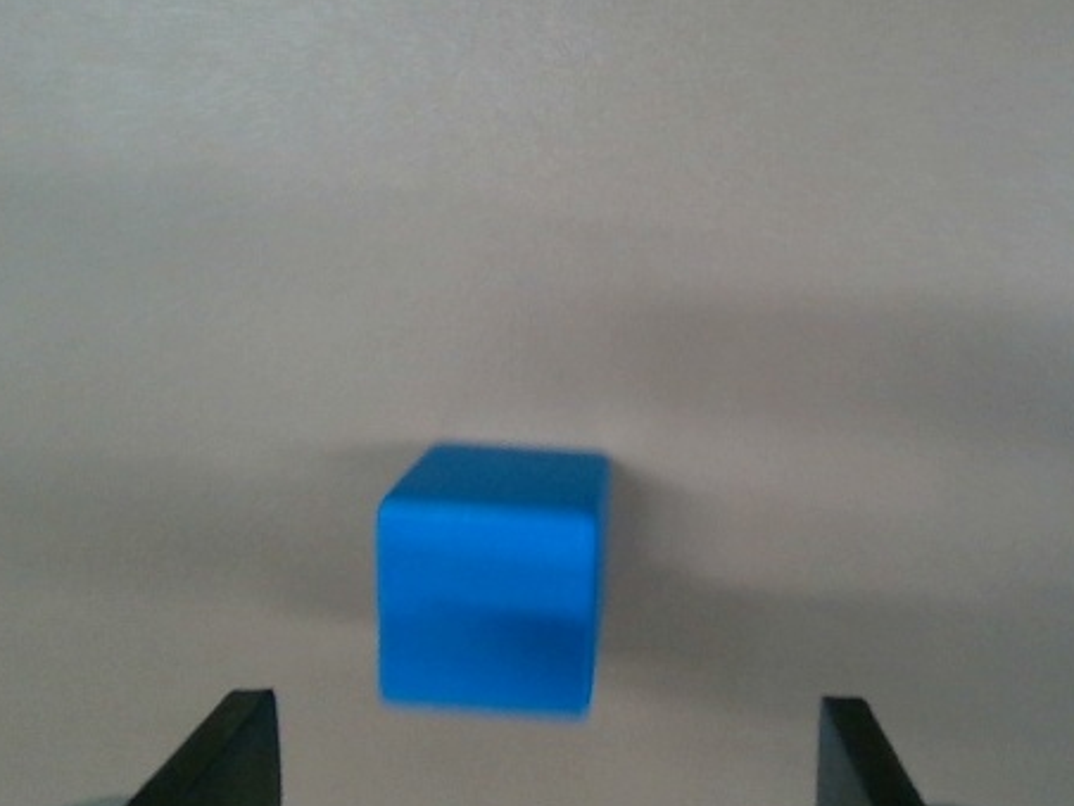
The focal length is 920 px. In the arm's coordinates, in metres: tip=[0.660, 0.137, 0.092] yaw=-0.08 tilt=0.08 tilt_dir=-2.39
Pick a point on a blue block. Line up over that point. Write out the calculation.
Blue block: pixel (488, 533)
Going straight down, the gripper lands at: (578, 620)
Offset right in the picture ≈ -0.019 m
Offset up in the picture ≈ 0.021 m
Picture right, in the arm's axes = (cos(yaw), sin(yaw)) = (cos(-0.08), sin(-0.08)) = (0.997, -0.080)
Picture up, in the arm's axes = (-sin(yaw), cos(yaw)) = (0.080, 0.997)
Move = offset right × picture right + offset up × picture up = -0.019 × (0.997, -0.080) + 0.021 × (0.080, 0.997) = (-0.017, 0.022) m
Goal = tip + move = (0.660, 0.137) + (-0.017, 0.022) = (0.643, 0.159) m
Length of the move = √((-0.017)² + 0.022²) = 0.028 m
Lined up before the move (within 0.02 m)? 0.028 ≥ 0.02, so no
